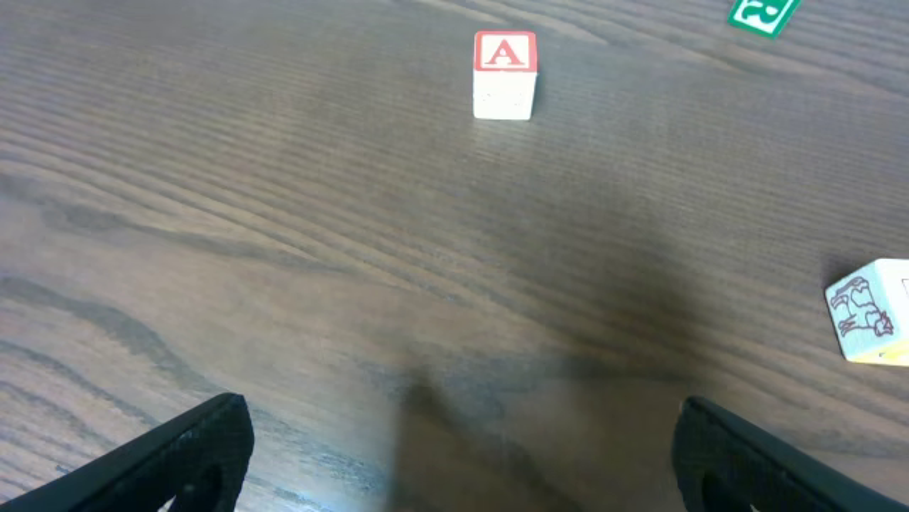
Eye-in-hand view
forward reach from fingertips to the block at <503, 49>: 17.3 cm
the block at <503, 49> left-right offset from the jaws: 2.3 cm to the right
the block at <503, 49> above/below tool axis (wrist cam): 6.4 cm up
